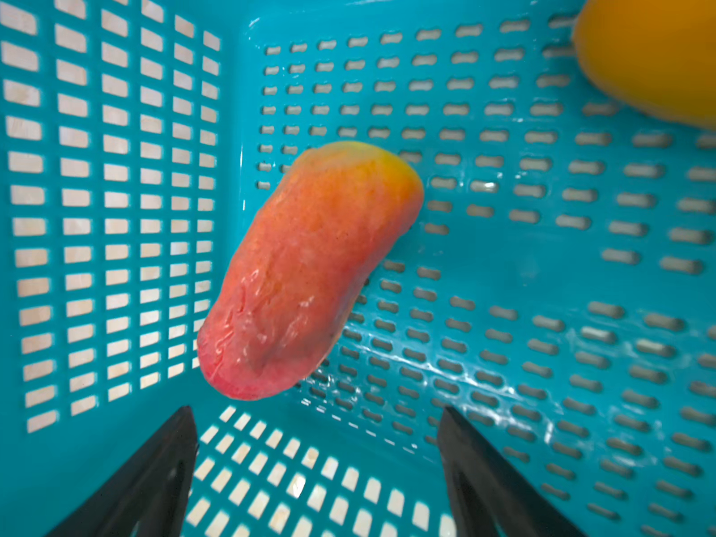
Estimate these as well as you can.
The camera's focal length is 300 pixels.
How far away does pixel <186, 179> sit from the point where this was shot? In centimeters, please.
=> Pixel <186, 179> sits about 14.0 centimeters away.
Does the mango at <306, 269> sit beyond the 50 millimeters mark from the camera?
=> Yes
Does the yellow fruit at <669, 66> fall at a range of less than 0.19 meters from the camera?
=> Yes
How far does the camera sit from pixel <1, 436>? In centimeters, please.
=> About 9.8 centimeters from the camera.
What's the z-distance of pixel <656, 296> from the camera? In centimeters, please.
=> 11.4 centimeters or so.
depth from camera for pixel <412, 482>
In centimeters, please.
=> 14.5 centimeters from the camera.
